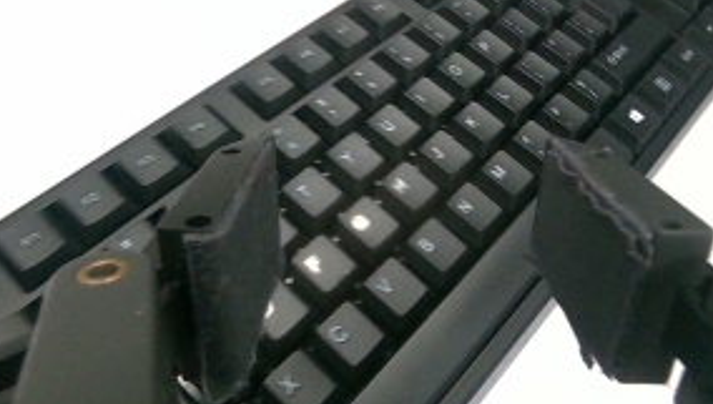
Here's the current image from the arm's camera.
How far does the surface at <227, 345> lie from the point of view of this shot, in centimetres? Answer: 8.5 cm or so.
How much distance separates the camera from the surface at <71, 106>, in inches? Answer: Around 7.8 in.
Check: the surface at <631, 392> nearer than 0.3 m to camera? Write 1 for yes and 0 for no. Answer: 1
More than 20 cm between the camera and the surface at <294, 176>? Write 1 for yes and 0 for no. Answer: 0
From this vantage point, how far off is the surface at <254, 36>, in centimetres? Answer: Estimated at 22.8 cm.
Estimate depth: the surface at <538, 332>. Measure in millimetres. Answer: Depth: 170 mm.
